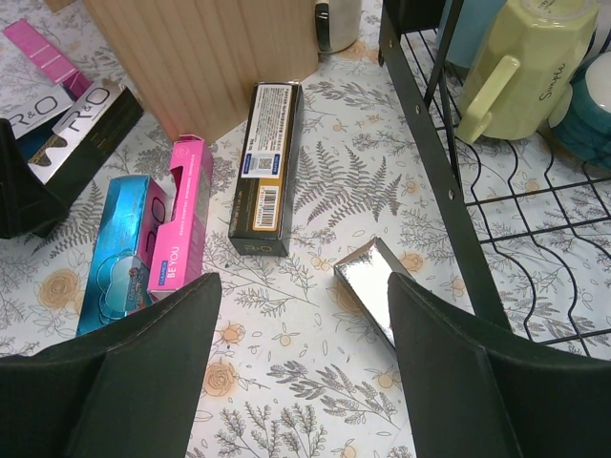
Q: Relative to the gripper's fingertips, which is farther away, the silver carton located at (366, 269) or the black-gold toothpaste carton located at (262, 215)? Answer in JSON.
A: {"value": "black-gold toothpaste carton"}
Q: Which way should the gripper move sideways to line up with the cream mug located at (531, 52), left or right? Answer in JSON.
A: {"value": "right"}
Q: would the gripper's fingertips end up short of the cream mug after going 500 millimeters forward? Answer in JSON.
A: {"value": false}
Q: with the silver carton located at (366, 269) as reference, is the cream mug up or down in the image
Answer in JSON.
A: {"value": "up"}
